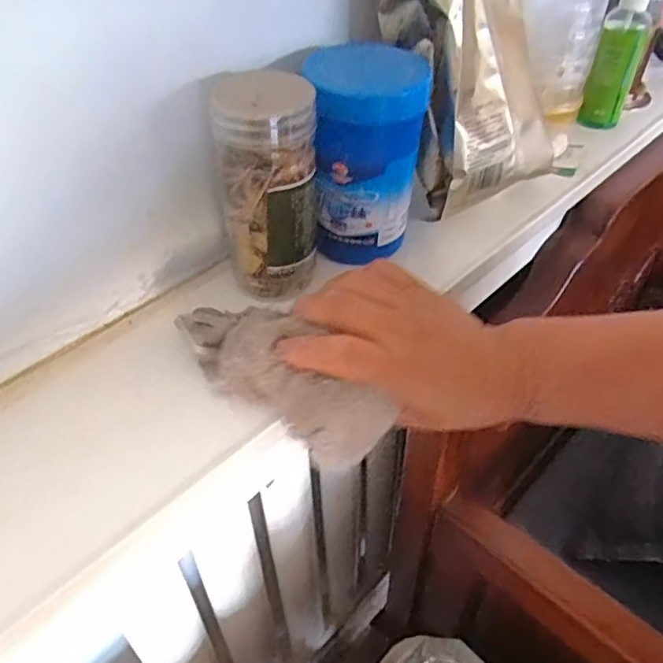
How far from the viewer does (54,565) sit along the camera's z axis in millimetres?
282

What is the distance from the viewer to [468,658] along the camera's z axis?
43.4 cm

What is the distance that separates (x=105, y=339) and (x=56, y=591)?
15.7cm

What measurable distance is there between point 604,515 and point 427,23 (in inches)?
24.67

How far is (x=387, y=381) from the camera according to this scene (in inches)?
12.97

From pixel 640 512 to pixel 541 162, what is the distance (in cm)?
48.8

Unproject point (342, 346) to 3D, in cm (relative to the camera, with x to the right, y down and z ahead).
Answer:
(0.6, 0.8, 32.3)

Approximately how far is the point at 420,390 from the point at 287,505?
0.288 m

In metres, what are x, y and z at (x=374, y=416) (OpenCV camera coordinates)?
(0.024, 0.047, 0.336)

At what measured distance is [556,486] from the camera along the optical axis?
2.582 ft

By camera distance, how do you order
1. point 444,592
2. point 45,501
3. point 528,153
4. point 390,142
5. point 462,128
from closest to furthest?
point 45,501 < point 390,142 < point 462,128 < point 528,153 < point 444,592

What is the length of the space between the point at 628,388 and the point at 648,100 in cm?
39.4

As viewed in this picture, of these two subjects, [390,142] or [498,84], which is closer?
[390,142]

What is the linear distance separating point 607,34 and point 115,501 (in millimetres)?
542

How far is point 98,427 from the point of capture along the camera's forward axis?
1.113ft

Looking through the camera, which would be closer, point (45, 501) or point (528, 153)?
point (45, 501)

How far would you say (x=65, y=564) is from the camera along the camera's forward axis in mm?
282

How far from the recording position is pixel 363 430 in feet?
1.109

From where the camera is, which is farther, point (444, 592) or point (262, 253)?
point (444, 592)

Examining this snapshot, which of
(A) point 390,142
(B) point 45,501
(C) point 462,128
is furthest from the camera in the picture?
(C) point 462,128

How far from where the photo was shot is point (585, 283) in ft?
2.673

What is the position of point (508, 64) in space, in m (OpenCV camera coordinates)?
(0.125, -0.189, 0.429)

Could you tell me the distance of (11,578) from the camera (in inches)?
10.88
